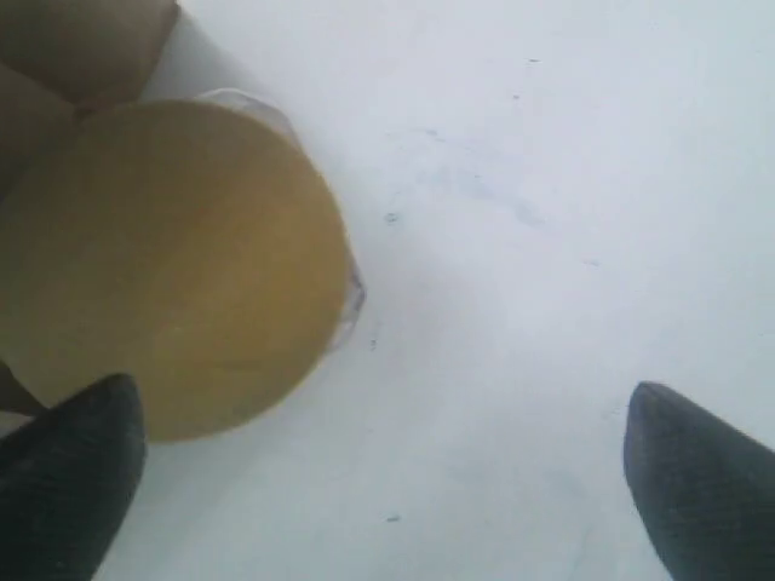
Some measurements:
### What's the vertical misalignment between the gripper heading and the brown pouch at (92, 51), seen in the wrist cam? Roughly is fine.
On the wrist cam picture, the brown pouch at (92, 51) is away from where the fingers aim, vertically, by 68 millimeters up.

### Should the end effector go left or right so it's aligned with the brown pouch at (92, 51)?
To line up with the brown pouch at (92, 51), the gripper must shift left.

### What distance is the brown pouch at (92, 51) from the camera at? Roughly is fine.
The camera is separated from the brown pouch at (92, 51) by 219 millimeters.

